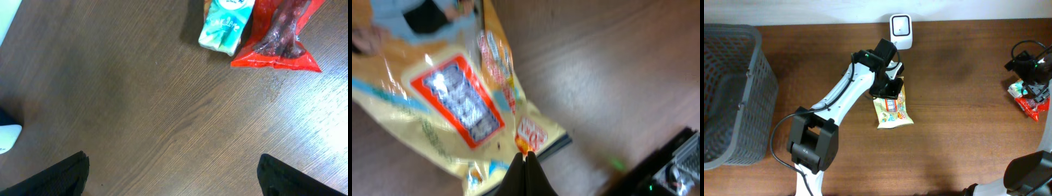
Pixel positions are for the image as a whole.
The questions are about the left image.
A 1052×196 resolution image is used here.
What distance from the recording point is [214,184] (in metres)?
0.313

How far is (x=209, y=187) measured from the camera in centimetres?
31.6

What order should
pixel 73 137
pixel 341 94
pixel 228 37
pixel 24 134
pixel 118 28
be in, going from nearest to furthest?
pixel 228 37
pixel 341 94
pixel 118 28
pixel 73 137
pixel 24 134

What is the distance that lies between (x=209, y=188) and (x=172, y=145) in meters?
0.101

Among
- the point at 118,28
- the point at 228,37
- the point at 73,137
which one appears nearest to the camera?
the point at 228,37

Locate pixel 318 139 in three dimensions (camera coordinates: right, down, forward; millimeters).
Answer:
(225, 64, 270)

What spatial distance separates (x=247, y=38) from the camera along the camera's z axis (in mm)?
270

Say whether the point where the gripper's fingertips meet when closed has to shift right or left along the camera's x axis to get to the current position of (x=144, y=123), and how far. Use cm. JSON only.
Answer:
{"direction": "left", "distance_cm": 5.2}

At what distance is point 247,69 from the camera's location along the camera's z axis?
0.282m

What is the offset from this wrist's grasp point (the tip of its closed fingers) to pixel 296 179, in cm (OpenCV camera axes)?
(4.8, -0.3, -2.8)

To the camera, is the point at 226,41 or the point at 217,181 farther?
the point at 217,181

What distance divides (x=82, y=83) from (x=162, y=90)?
0.167m

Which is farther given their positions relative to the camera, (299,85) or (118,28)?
(118,28)

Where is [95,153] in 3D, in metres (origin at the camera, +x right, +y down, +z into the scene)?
(-0.159, 0.115, 0.362)

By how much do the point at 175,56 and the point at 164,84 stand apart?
5.2 cm

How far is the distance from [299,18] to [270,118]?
0.478 feet

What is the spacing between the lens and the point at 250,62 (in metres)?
0.229

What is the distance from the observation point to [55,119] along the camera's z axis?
14.83 inches

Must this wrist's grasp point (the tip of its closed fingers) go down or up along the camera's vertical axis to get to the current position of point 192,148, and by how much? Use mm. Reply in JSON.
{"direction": "down", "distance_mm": 57}

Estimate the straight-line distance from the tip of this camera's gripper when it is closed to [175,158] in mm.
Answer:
242

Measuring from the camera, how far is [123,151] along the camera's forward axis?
1.137ft

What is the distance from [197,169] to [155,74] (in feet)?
0.612

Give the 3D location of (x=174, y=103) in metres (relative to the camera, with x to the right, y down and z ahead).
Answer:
(0.004, 0.010, 0.313)

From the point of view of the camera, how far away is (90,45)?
1.114ft

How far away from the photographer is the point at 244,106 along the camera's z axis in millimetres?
288

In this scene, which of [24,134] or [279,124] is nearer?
[279,124]

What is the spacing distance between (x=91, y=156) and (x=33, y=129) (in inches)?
6.24
